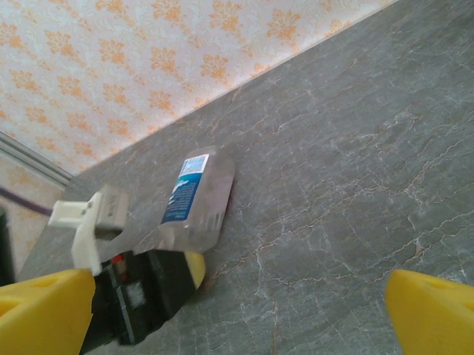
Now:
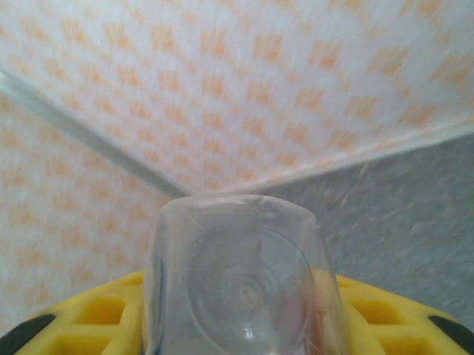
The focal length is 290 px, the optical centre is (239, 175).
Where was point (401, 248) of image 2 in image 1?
[267, 150]
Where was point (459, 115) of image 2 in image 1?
[323, 23]
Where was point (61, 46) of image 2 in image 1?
out of view
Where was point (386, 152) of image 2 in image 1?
[260, 73]
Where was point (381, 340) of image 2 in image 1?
on the gripper
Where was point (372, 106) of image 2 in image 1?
[237, 13]
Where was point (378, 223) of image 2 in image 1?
[246, 135]
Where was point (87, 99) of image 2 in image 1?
out of view
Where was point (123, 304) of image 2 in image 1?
on the gripper
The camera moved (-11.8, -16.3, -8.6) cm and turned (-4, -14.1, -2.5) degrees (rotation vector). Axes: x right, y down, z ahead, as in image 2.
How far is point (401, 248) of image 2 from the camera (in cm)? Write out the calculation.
Match in image 1: (267, 150)
Lens distortion: small
Corrected for the turn = (267, 150) rotated by (4, 14.1, 2.5) degrees = (345, 130)
Shift in y = 130 - 248 = -118 px
Pixels from centre = 130 - 175 = -45 px
Depth = (focal length * move down - pixels from centre * move ahead) / shift = (290 * (-16.3) - (-45) * (-8.6)) / (-118) = (-4727 - 387) / (-118) = -5114 / (-118) = 43.3 cm
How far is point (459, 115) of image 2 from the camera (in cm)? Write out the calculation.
Match in image 1: (323, 23)
Lens distortion: small
Corrected for the turn = (323, 23) rotated by (4, 14.1, 2.5) degrees = (423, -18)
Shift in y = -18 - 115 = -133 px
Pixels from centre = -18 - 175 = -193 px
Depth = (focal length * move down - pixels from centre * move ahead) / shift = (290 * (-16.3) - (-193) * (-8.6)) / (-133) = (-4727 - 1659.8) / (-133) = -6386.8 / (-133) = 48.0 cm
